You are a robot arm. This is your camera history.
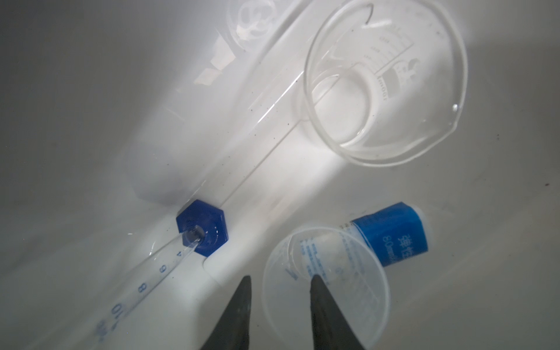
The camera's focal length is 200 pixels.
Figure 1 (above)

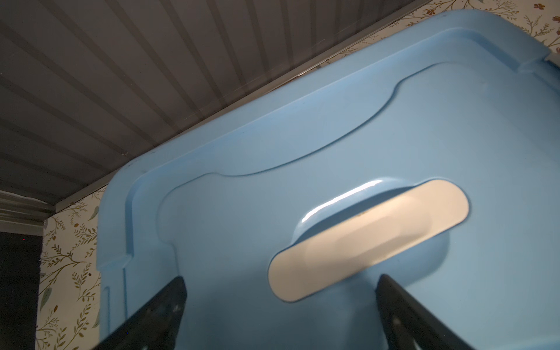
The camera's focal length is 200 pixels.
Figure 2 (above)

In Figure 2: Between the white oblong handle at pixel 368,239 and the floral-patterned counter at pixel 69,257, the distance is 48.9cm.
